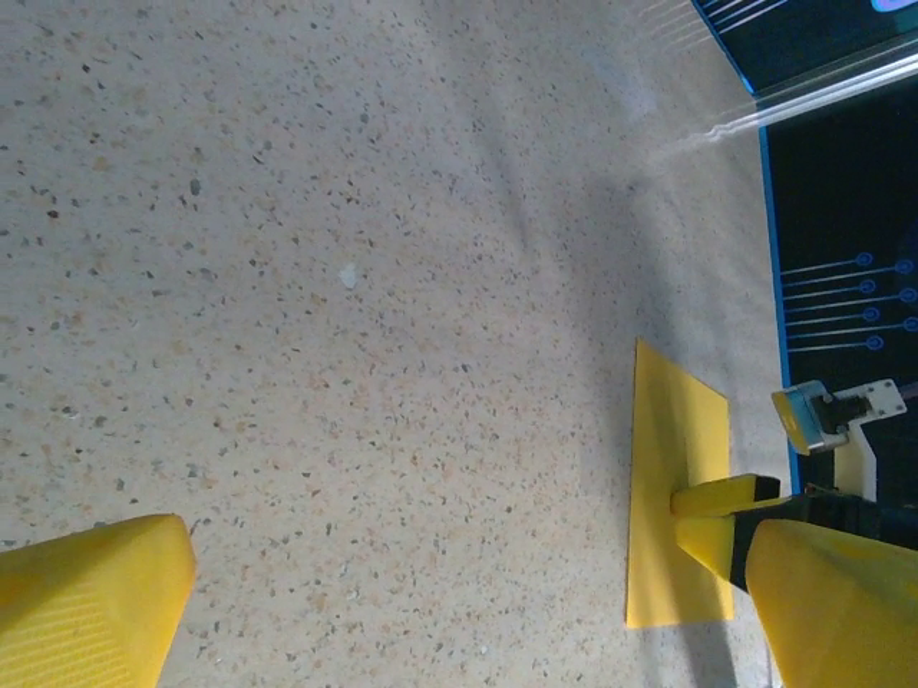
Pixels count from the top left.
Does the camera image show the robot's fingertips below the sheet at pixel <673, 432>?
yes
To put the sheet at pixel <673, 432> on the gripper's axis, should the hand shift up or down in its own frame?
down
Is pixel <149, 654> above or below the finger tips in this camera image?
below
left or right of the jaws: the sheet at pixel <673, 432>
right
